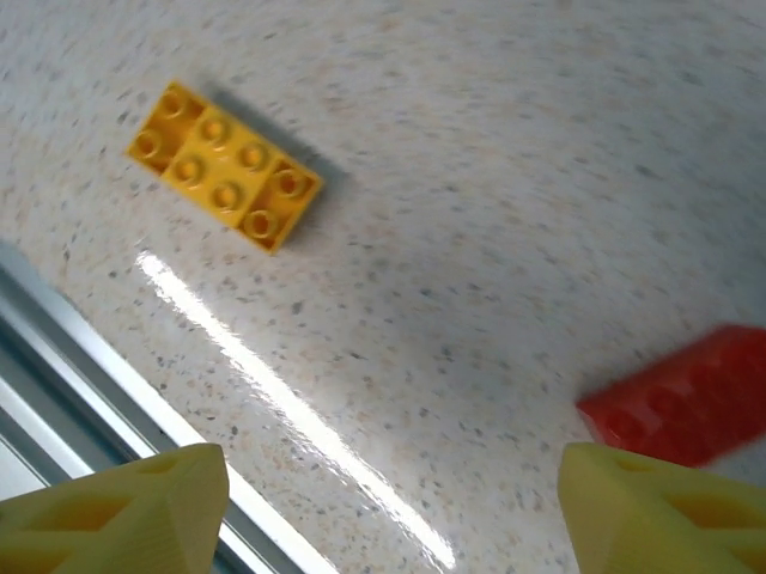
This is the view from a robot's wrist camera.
Right or left — which way should the gripper go to line up with the red brick at (688, 401)?
right
Ignoring horizontal offset, is the red brick at (688, 401) down or up from the loose orange-yellow brick at (225, 165) in the frame?
down
Is the claw currently positioned left of the loose orange-yellow brick at (225, 165)? Yes or no?
no
